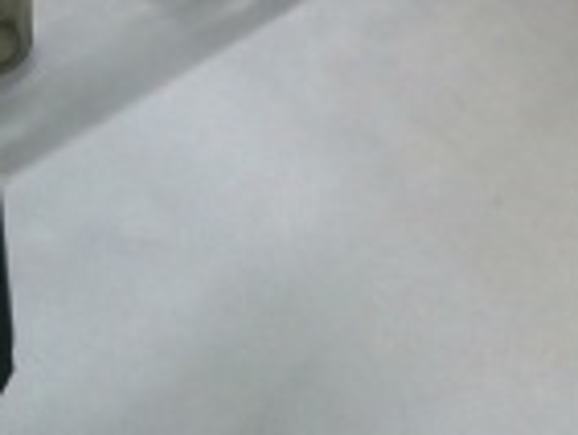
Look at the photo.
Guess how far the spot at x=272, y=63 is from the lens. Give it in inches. 8.9 inches
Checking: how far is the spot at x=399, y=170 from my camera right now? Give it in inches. 8.4 inches
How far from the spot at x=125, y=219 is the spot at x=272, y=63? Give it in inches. 2.4 inches
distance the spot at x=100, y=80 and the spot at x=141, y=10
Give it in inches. 1.1 inches
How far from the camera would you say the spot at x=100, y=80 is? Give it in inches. 8.3 inches
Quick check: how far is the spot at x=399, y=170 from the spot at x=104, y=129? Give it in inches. 2.8 inches
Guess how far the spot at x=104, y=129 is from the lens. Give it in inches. 8.0 inches
